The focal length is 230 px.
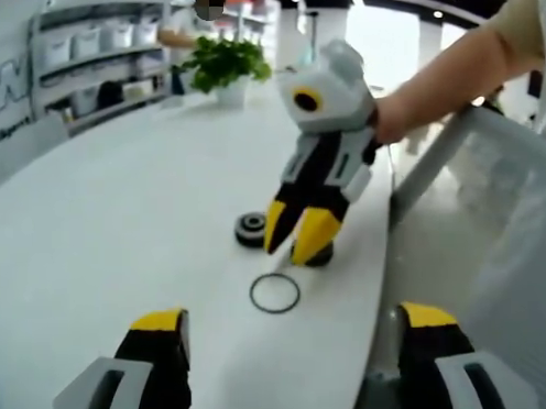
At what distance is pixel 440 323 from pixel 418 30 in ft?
18.57

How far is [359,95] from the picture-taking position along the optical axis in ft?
0.57

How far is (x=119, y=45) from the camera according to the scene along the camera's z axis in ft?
4.66

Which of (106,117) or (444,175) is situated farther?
(106,117)

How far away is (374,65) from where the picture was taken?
3993 millimetres

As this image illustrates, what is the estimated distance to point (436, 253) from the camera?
0.23m

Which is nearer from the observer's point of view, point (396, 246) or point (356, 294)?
point (356, 294)

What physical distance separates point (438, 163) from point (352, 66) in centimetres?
20.3

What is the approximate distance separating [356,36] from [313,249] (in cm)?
540.0

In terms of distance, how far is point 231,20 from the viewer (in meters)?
2.71

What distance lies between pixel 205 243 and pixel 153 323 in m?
0.17

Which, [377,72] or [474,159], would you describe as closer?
[474,159]

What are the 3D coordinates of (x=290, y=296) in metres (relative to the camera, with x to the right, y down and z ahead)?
(0.015, 0.082, 0.199)

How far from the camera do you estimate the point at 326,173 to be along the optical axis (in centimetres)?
22.7

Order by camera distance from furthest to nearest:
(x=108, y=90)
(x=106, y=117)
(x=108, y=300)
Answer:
(x=106, y=117), (x=108, y=90), (x=108, y=300)

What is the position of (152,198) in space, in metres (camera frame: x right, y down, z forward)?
(-0.188, -0.009, 0.332)

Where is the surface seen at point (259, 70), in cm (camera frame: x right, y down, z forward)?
(-6.0, -51.5, 80.1)

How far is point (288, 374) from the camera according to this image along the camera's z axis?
0.14 meters

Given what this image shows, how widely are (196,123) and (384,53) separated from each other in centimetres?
496.4

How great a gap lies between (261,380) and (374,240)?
0.645ft

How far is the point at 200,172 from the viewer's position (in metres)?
0.40

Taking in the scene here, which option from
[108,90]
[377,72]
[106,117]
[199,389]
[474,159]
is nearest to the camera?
[199,389]

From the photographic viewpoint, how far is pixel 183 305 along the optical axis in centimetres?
18.8
